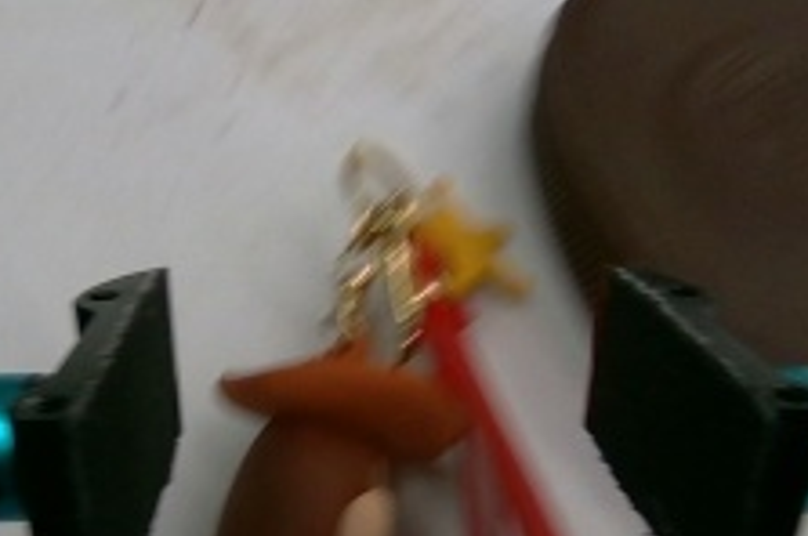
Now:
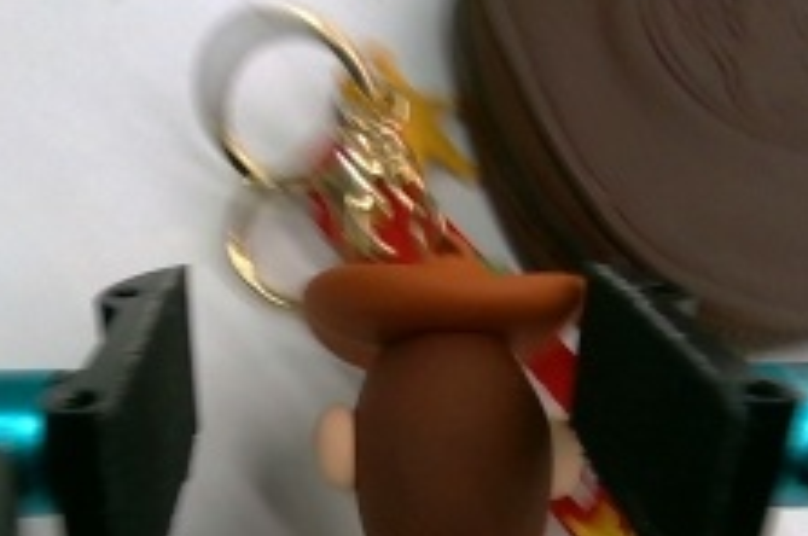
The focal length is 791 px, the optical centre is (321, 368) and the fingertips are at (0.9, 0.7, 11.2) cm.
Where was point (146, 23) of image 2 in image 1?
[234, 157]
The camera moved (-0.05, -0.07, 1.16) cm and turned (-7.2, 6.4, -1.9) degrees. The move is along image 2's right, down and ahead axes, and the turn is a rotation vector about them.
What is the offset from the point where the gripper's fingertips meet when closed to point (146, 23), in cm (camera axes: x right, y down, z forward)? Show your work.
Match in image 1: (234, 157)
Lens distortion: small, but the shift is too small to rely on once the turn is undone
Depth: about 17.2 cm
Right of the camera = (x - centre x) * depth / focal length = (146 - 321) * 17.2 / 791 = -3.8 cm
Down from the camera = (y - centre y) * depth / focal length = (23 - 368) * 17.2 / 791 = -7.5 cm
From the fingertips = (right, down, depth) - fingertips = (-3.8, -7.5, 17.2) - (0.9, 0.7, 11.2) = (-4.7, -8.2, 6.0) cm
Between the fingers? no
